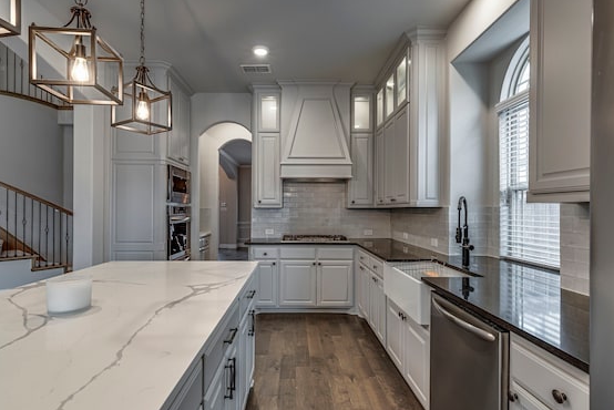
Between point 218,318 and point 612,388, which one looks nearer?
point 612,388

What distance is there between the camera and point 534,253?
2355 millimetres

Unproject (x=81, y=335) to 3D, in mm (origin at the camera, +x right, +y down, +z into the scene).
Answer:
(-690, 398, 1016)

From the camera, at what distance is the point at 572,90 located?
145cm

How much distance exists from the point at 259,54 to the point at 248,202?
8646 millimetres

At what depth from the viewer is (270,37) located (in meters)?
3.27

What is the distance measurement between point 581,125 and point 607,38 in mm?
967

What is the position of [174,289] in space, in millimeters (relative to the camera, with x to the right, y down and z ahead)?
(-633, 405, 1605)

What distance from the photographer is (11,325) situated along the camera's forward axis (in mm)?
1101

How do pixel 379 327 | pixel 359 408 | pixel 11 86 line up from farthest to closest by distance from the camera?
pixel 11 86 → pixel 379 327 → pixel 359 408

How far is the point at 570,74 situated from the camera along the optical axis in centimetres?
147

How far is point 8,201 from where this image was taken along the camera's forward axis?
481 cm

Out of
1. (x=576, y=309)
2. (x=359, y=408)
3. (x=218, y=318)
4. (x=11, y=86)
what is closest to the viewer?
(x=218, y=318)

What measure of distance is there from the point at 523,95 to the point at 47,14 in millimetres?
3840

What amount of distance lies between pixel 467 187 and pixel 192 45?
292 cm

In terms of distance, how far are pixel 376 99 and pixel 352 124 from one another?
432 mm

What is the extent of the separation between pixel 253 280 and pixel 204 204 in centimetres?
470

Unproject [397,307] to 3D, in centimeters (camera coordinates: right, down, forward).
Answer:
(68, 78, 260)

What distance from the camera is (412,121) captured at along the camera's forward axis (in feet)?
10.3

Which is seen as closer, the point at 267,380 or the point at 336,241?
the point at 267,380

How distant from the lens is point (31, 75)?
1.45 m

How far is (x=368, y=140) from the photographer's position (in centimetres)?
458

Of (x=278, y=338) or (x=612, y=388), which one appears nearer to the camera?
(x=612, y=388)
